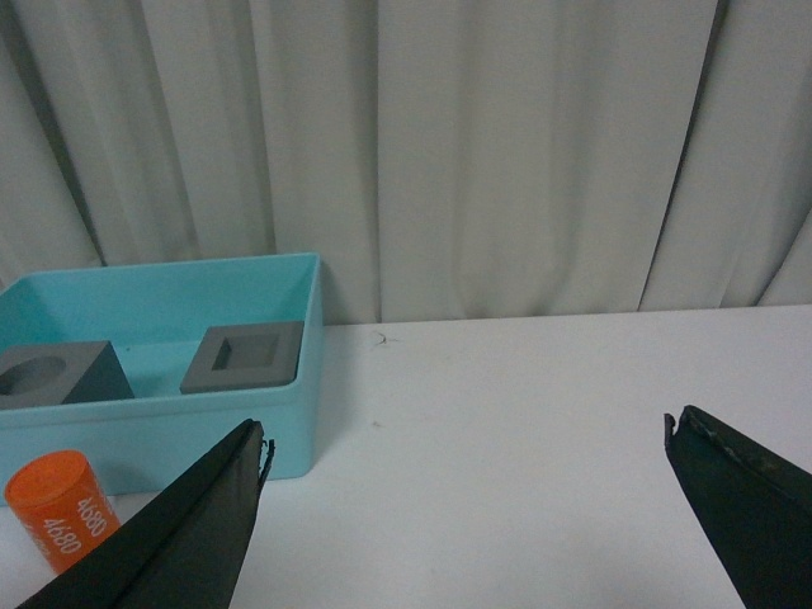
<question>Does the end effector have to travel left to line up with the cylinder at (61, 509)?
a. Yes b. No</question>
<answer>a</answer>
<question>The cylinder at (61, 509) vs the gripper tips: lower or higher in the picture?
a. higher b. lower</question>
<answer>b</answer>
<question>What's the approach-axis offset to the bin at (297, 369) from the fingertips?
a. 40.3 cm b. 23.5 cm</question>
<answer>b</answer>
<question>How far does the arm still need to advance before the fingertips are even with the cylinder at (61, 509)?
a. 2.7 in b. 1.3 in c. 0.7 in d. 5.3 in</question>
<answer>d</answer>
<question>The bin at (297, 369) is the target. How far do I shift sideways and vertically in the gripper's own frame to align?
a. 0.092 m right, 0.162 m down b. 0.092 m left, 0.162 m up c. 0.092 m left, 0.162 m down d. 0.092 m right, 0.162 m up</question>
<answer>c</answer>
